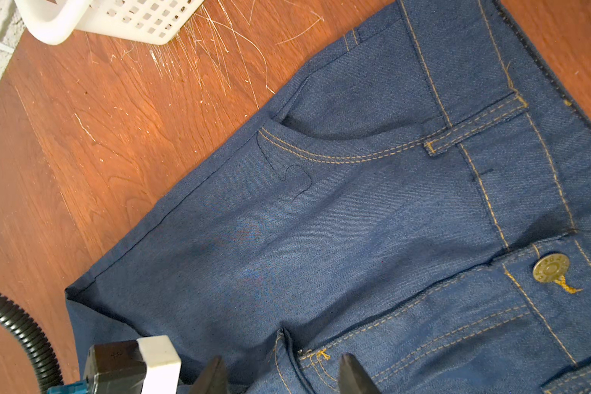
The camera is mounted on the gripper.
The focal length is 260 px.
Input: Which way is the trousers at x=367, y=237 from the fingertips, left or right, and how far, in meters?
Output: right: 0.066 m
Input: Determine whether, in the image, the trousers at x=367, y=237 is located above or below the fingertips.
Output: above
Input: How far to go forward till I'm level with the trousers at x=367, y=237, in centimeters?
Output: 11.5 cm
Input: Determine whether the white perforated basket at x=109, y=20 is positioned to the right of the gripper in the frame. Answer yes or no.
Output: no
